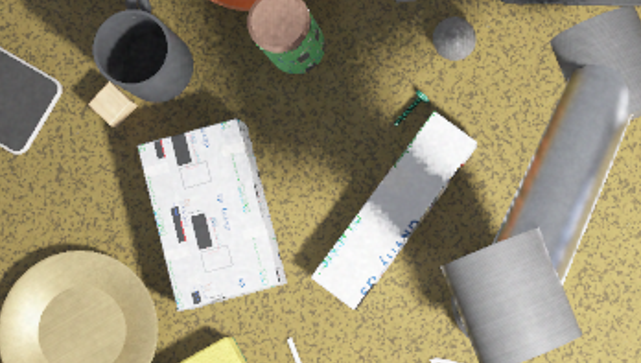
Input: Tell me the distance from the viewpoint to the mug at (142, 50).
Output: 4.7 ft.
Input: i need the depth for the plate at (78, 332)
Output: 4.6 ft.
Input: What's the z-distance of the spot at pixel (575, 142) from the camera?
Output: 3.6 ft.
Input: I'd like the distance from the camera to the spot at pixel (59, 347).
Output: 4.6 ft.
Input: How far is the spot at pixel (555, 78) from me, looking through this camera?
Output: 4.6 ft.
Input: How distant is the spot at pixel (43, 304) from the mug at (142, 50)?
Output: 0.8 ft.
